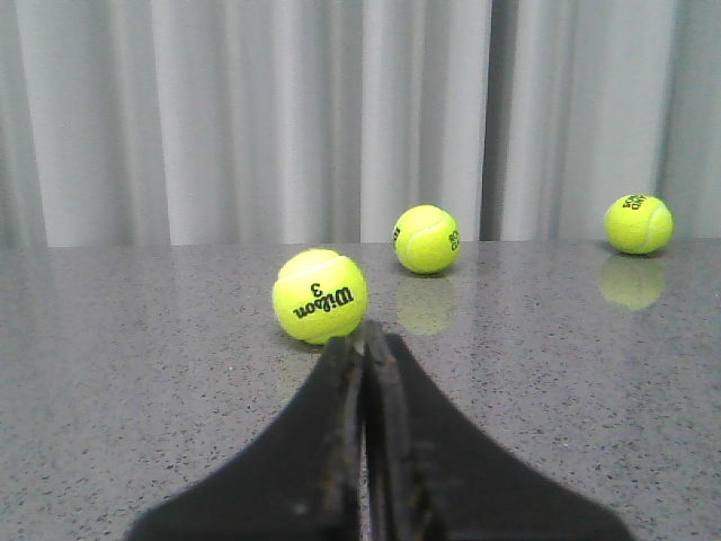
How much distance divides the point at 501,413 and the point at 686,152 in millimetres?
538

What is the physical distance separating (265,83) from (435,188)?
238mm

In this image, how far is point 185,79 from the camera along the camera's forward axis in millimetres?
633

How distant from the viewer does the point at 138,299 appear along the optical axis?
49.8 cm

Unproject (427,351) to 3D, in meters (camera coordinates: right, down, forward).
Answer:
(0.047, 0.075, 0.390)

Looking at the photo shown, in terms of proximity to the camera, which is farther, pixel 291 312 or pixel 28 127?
pixel 28 127

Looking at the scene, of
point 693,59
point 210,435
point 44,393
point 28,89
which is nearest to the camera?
point 210,435

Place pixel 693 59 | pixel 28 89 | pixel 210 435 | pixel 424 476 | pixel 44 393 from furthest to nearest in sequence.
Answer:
pixel 693 59, pixel 28 89, pixel 44 393, pixel 210 435, pixel 424 476

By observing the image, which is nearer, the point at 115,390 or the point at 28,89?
the point at 115,390

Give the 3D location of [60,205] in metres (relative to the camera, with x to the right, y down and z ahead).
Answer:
(-0.352, -0.047, 0.652)

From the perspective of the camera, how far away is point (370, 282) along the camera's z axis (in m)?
0.537

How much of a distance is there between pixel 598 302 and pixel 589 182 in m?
0.259

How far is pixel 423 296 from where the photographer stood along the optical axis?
0.494 meters

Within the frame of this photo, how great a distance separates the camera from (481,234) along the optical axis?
700mm

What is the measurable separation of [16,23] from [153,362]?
1.509 feet

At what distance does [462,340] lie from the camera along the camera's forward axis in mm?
406

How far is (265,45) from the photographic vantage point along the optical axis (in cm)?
63.1

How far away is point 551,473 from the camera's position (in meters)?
0.264

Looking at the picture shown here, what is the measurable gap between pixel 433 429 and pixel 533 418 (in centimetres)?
25.5

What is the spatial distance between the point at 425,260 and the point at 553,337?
0.158m

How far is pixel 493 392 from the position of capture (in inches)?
13.21

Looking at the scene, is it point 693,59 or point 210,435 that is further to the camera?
point 693,59

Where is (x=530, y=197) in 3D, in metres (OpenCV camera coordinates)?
(0.205, -0.058, 0.673)
